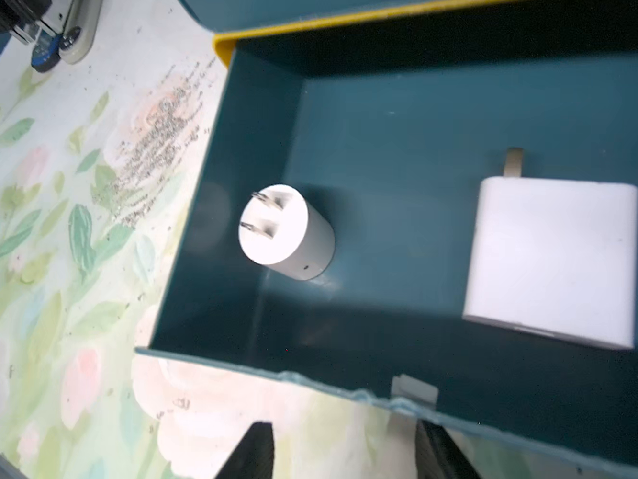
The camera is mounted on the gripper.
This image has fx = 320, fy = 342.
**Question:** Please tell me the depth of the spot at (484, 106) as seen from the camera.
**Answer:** About 14.9 cm.

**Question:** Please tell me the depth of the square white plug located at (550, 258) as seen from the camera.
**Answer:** About 9.9 cm.

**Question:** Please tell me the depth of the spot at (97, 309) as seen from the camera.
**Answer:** About 22.4 cm.

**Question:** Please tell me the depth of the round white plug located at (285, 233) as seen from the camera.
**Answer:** About 13.6 cm.

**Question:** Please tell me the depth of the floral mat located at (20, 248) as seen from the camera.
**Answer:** About 27.9 cm.

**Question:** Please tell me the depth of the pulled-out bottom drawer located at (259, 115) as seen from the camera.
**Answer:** About 16.3 cm.

